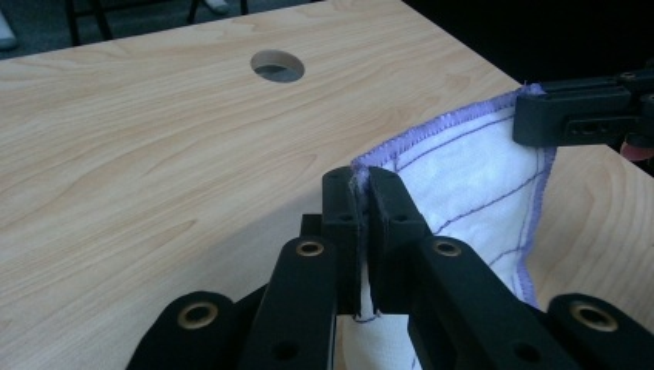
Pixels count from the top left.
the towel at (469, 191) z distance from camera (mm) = 142
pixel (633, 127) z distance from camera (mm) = 134
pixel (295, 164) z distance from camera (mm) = 245
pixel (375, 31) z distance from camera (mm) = 389
